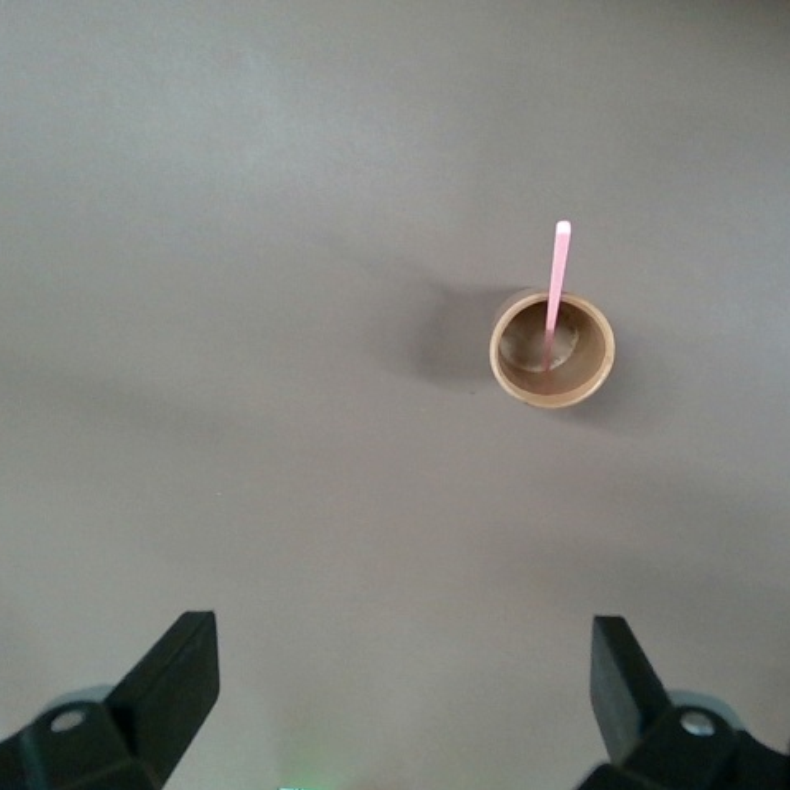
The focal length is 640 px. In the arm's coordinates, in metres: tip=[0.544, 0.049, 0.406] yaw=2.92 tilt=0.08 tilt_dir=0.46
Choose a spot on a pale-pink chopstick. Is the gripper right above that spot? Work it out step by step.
Pale-pink chopstick: at (564, 230)
Going straight down, the gripper lands at: (465, 388)
Gap right in the picture: about 0.061 m
Gap up in the picture: about 0.117 m
Picture right, in the arm's axes = (cos(yaw), sin(yaw)) = (cos(2.92), sin(2.92)) = (-0.976, 0.220)
Picture up, in the arm's axes = (-sin(yaw), cos(yaw)) = (-0.220, -0.976)
Move = gap right * picture right + gap up * picture up = 0.061 * (-0.976, 0.220) + 0.117 * (-0.220, -0.976) = (-0.085, -0.101) m
Target = tip + move = (0.544, 0.049) + (-0.085, -0.101) = (0.459, -0.052) m
Distance to move = sqrt((-0.085)^2 + (-0.101)^2) = 0.132 m
Lined up (within 0.02 m)? 0.132 >= 0.02, so no
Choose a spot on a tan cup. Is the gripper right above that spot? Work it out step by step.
Tan cup: at (583, 350)
Going straight down, the gripper lands at: (465, 388)
Gap right in the picture: about 0.095 m
Gap up in the picture: about 0.038 m
Picture right, in the arm's axes = (cos(yaw), sin(yaw)) = (cos(2.92), sin(2.92)) = (-0.976, 0.220)
Picture up, in the arm's axes = (-sin(yaw), cos(yaw)) = (-0.220, -0.976)
Move = gap right * picture right + gap up * picture up = 0.095 * (-0.976, 0.220) + 0.038 * (-0.220, -0.976) = (-0.101, -0.016) m
Target = tip + move = (0.544, 0.049) + (-0.101, -0.016) = (0.443, 0.033) m
Distance to move = sqrt((-0.101)^2 + (-0.016)^2) = 0.102 m
Lined up (within 0.02 m)? 0.102 >= 0.02, so no
